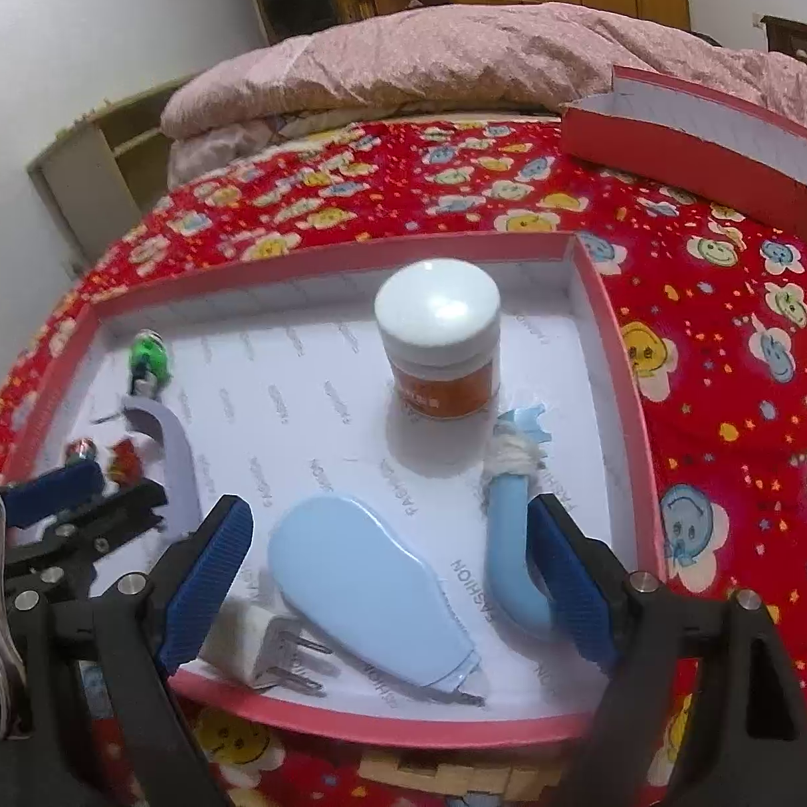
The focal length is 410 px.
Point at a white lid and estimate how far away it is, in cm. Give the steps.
Position in the image: (435, 310)
Opposite edges: (375, 312), (498, 312)
Size in pixels = 498 - 375 = 123 px
Actual size ≈ 3.9 cm
Distance from the camera = focal length * actual size / size in pixels = 410 * 3.9 / 123 = 13.0 cm
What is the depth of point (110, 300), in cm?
20.8
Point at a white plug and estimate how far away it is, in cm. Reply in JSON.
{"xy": [250, 643], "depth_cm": 9.5}
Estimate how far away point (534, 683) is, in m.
0.10
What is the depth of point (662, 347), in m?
0.15
